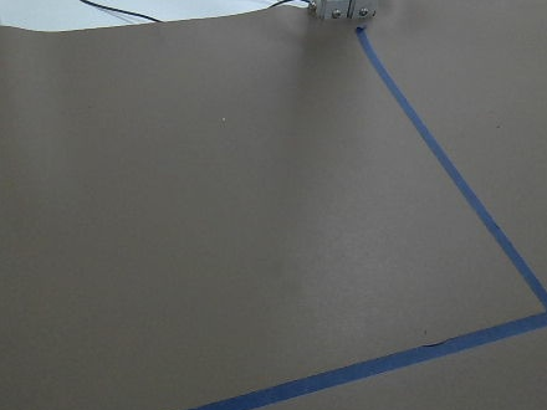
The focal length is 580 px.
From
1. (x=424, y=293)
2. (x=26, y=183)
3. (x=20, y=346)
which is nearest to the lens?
(x=20, y=346)

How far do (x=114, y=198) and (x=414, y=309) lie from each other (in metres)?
0.233

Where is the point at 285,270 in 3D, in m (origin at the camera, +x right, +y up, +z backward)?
(0.008, -0.046, -0.407)

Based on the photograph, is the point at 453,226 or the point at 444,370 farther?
the point at 453,226

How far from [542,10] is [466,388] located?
0.509m

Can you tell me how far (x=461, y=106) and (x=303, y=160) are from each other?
0.581ft

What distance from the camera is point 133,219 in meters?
0.423

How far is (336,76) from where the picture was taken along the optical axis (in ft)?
1.832

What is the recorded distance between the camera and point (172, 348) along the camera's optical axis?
360mm

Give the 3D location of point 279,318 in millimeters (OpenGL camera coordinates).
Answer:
(4, -76, -381)

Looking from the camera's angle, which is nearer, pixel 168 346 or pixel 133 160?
pixel 168 346

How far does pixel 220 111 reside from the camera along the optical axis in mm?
510

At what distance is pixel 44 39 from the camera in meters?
0.550

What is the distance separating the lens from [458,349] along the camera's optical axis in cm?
37.9

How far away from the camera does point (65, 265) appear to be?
39.2 cm

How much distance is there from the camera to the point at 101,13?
2.563 feet

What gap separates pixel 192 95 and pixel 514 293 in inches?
12.35

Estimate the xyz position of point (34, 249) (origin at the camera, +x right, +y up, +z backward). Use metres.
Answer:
(-0.165, -0.030, -0.398)

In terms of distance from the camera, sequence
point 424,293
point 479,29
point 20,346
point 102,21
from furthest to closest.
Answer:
point 102,21, point 479,29, point 424,293, point 20,346

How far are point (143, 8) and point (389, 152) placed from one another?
466 mm

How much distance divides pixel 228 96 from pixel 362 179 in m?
0.146

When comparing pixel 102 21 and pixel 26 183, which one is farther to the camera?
pixel 102 21

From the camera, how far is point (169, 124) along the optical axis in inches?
19.36
